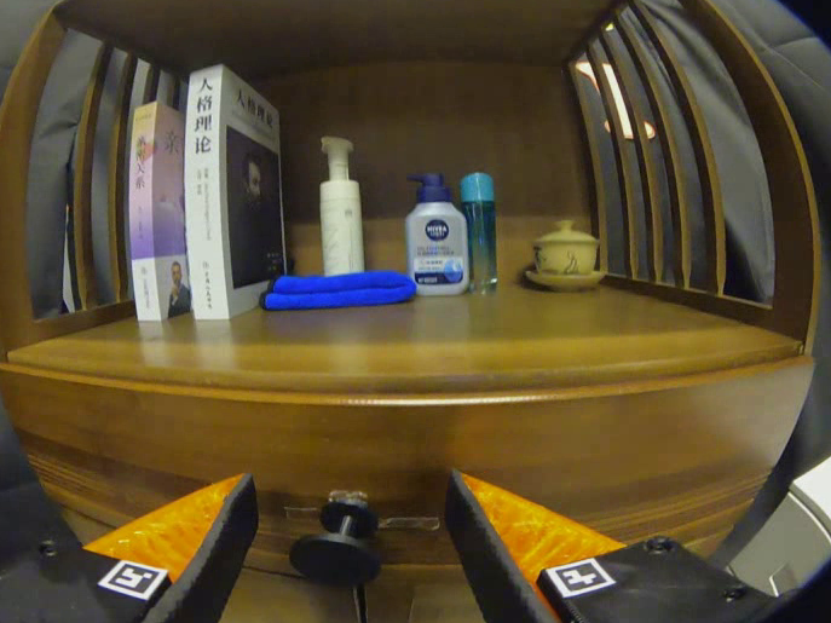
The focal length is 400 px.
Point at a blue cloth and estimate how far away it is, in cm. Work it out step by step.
Pixel: (362, 288)
Edges: (266, 294), (415, 285)
Apparent size = √((415 - 266)² + (294 - 285)²) = 149 px
Physical size ≈ 13.2 cm
Distance = focal length · physical size / apparent size = 400 · 13.2 / 149 = 35.4 cm
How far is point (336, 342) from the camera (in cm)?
22.0
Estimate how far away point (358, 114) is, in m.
0.459
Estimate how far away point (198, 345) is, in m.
0.229
